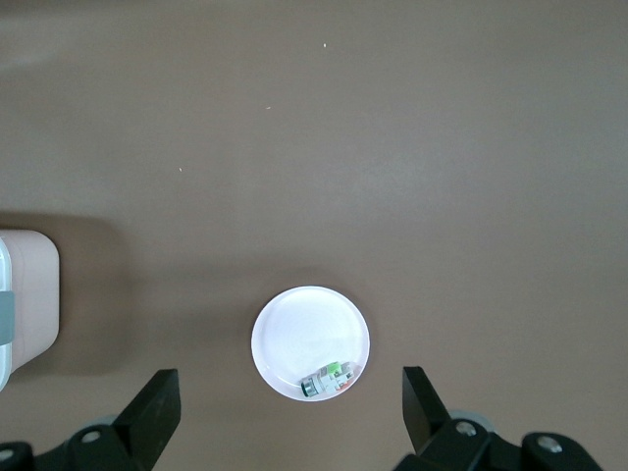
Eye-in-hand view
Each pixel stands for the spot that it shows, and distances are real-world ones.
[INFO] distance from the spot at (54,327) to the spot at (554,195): 31.8 inches.
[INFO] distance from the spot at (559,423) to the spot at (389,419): 11.0 inches.
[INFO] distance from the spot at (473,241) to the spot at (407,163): 6.4 inches.
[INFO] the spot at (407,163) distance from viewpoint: 23.2 inches.
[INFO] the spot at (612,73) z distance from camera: 22.8 inches.
